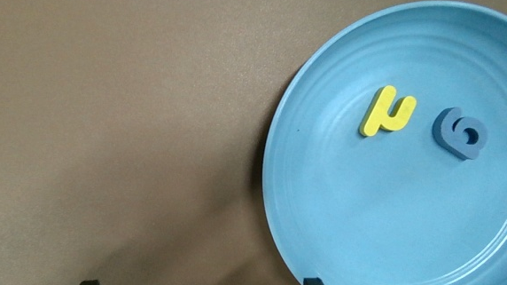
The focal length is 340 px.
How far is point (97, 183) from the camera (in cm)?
21.5
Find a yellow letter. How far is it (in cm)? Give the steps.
Position in the image: (378, 117)
Endpoints: (369, 106), (405, 124)
Size in pixels = √((405 - 369)² + (124 - 106)²) = 40 px
True size ≈ 2.4 cm
Distance from the camera = focal length × true size / size in pixels = 340 × 2.4 / 40 = 20.4 cm
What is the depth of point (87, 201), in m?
0.215
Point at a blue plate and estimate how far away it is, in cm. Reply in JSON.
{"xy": [392, 218], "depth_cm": 22.0}
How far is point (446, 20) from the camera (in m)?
0.197
